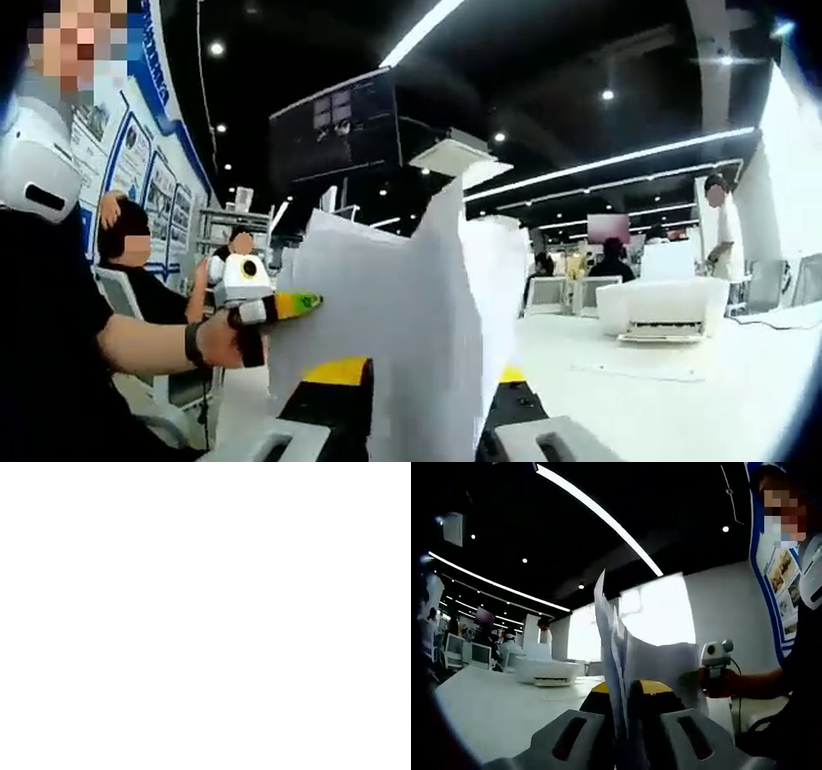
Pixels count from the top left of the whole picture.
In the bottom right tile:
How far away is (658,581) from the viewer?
3.004 meters

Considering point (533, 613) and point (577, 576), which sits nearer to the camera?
point (577, 576)

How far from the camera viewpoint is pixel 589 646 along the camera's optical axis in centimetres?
377.5

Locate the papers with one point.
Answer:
[635,654]

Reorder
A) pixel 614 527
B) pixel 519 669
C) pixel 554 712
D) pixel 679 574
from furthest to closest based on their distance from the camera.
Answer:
pixel 679 574 → pixel 614 527 → pixel 519 669 → pixel 554 712

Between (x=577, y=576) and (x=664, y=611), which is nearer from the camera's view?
(x=664, y=611)

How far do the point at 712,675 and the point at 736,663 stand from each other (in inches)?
84.48

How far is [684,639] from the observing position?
7.620 feet

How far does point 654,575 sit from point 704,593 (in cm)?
130.7

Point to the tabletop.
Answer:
[488, 706]

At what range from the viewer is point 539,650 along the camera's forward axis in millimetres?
870

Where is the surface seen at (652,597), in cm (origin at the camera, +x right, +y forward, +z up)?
(52.3, 300.3, 41.7)

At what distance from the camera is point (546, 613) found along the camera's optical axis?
5119 millimetres

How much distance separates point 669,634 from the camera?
2.530 m

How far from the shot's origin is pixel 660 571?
2534 millimetres

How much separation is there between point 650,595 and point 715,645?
2800 millimetres

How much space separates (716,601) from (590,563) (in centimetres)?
272.5

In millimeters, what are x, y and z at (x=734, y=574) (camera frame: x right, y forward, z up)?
(2049, 1930, 805)

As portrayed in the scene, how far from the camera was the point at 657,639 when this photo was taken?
265.5 centimetres
